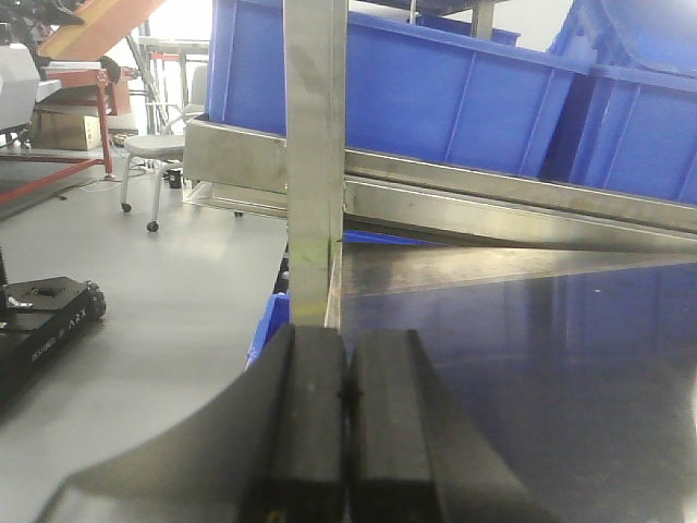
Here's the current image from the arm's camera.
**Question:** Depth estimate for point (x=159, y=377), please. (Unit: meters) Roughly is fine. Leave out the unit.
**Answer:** 1.63

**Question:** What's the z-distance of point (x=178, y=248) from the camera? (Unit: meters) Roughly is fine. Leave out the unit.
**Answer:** 2.59

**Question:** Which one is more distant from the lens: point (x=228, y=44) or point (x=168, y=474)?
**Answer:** point (x=228, y=44)

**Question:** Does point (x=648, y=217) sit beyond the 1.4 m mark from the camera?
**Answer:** Nope.

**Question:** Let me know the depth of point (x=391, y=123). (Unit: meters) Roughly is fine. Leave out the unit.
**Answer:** 0.68

